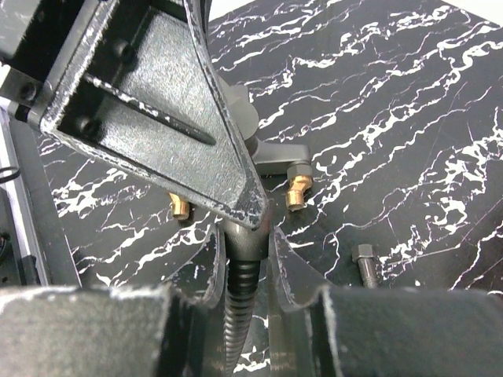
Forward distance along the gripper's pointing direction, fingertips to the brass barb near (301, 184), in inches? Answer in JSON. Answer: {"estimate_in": 5.7}
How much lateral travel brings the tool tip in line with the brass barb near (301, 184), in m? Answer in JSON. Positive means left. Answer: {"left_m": -0.054}
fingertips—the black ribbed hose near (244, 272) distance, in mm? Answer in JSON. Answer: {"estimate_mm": 26}
